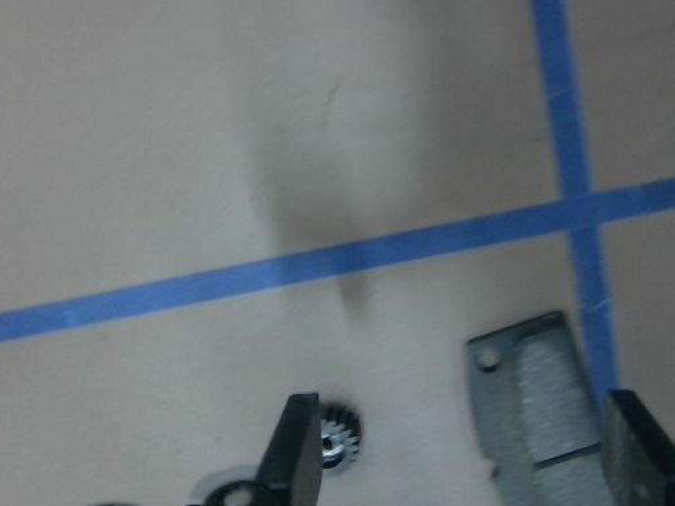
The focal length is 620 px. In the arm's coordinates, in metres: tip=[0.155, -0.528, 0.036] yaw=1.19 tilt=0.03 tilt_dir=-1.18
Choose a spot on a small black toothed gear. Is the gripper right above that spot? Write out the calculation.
Small black toothed gear: pixel (334, 431)
Spot straight below the gripper: (452, 349)
Error right in the image ≈ -0.040 m
Error up in the image ≈ -0.027 m
Image right, in the arm's axes = (cos(yaw), sin(yaw)) = (cos(1.19), sin(1.19)) = (0.372, 0.928)
Image up, in the arm's axes = (-sin(yaw), cos(yaw)) = (-0.928, 0.372)
Move = error right × image right + error up × image up = -0.040 × (0.372, 0.928) + (-0.027) × (-0.928, 0.372) = (0.010, -0.047) m
New position = tip + move = (0.155, -0.528) + (0.010, -0.047) = (0.165, -0.575) m
Length of the move = √(0.010² + (-0.047)²) = 0.048 m
Lined up (within 0.02 m)? 0.048 ≥ 0.02, so no
